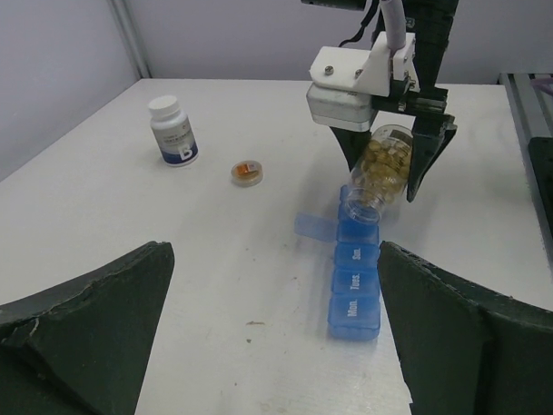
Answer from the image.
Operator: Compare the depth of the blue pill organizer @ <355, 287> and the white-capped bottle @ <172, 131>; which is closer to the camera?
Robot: blue pill organizer
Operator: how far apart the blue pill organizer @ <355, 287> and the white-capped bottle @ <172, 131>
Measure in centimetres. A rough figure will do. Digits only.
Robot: 31
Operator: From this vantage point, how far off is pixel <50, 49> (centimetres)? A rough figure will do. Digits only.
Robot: 60
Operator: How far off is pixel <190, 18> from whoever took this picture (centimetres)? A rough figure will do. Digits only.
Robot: 70
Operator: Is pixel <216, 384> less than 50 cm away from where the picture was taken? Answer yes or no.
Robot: yes
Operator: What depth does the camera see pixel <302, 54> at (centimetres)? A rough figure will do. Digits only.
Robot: 68
